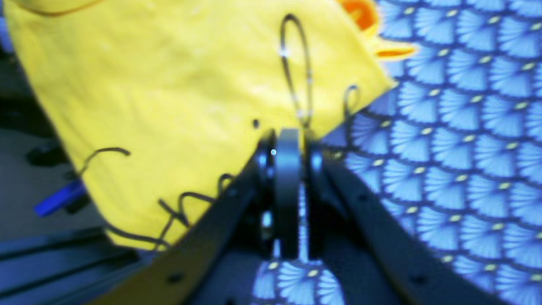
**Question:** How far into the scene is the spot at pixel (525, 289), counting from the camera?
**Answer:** 18.0 centimeters

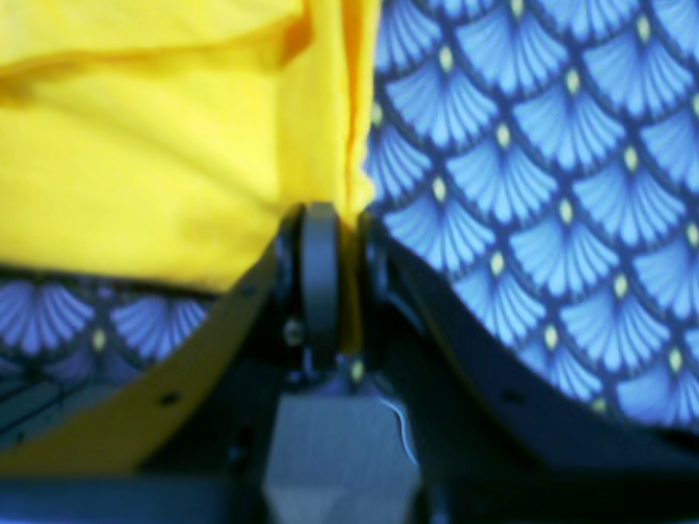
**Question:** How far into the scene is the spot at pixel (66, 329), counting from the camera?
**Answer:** 11.9 centimeters

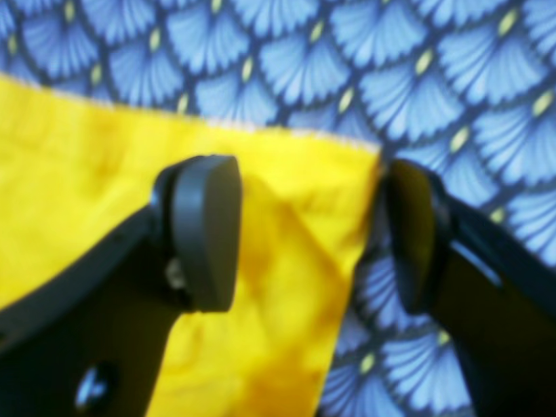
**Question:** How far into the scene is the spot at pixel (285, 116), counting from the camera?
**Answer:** 13.5 centimeters

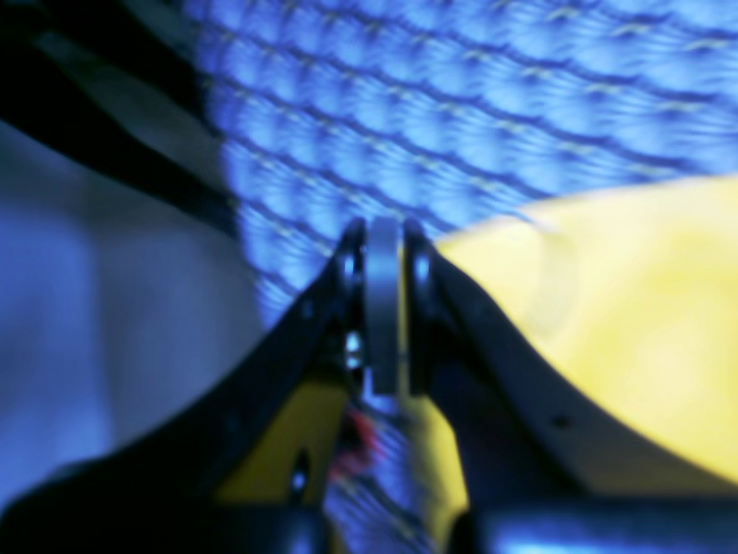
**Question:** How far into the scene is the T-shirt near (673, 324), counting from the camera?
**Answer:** 14.4 centimeters

